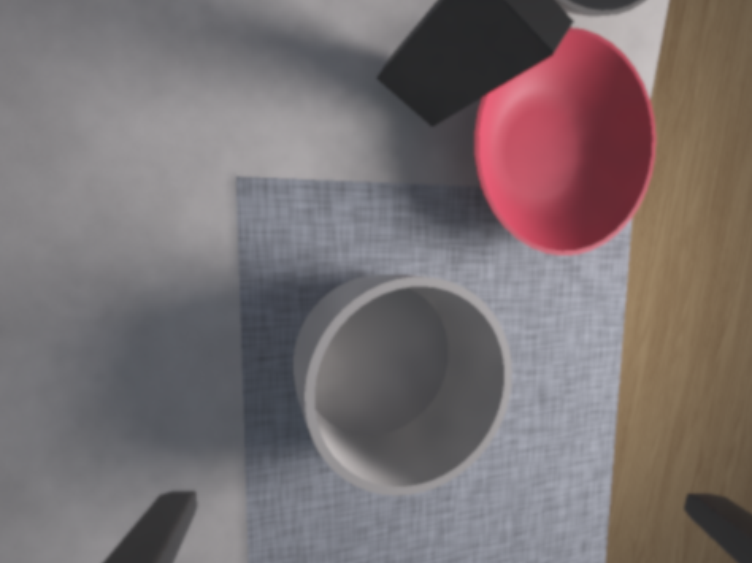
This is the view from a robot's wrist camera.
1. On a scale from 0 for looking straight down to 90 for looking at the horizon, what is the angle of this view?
around 20 deg
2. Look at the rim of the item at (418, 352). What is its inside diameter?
around 0.111 m
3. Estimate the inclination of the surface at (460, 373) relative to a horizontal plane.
around 86 deg
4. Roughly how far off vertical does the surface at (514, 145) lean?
around 90 deg
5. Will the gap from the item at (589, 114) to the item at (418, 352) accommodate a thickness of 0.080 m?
no
